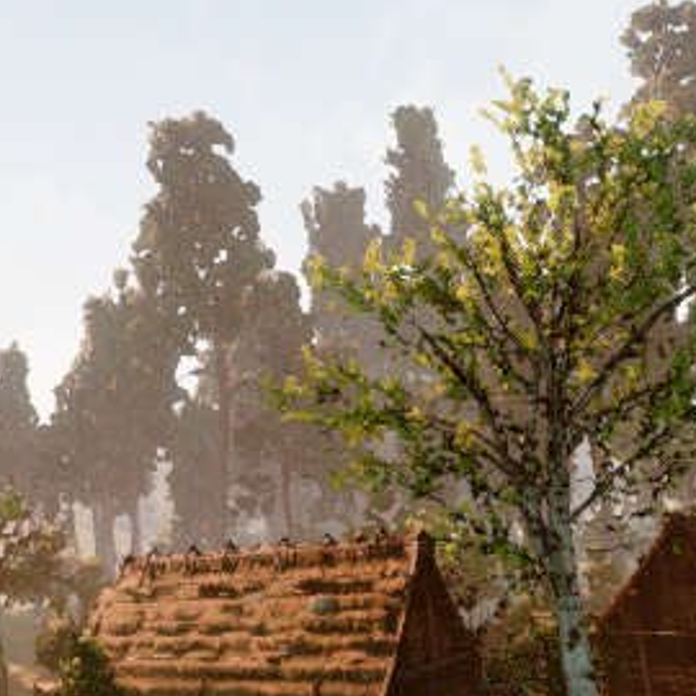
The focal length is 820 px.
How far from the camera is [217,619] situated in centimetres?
2734

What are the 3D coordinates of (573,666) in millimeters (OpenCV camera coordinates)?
(4780, 7229, 19395)

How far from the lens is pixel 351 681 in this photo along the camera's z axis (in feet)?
77.5

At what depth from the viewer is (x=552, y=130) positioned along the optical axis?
1835 centimetres

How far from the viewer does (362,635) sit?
24.8 m

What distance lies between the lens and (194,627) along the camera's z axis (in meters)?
27.7

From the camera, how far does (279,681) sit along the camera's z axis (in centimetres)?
2444

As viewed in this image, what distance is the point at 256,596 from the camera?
90.8 ft

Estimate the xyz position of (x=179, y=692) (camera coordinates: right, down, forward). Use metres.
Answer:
(-5.51, 11.29, 25.36)

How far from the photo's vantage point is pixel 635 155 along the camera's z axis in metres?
19.1

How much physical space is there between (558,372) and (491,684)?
9.31m

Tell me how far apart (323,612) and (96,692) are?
25.3 ft

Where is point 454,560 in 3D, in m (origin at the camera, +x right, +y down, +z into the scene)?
(6.21, 13.81, 54.11)

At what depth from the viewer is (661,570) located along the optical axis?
3347 centimetres

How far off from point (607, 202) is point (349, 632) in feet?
45.6
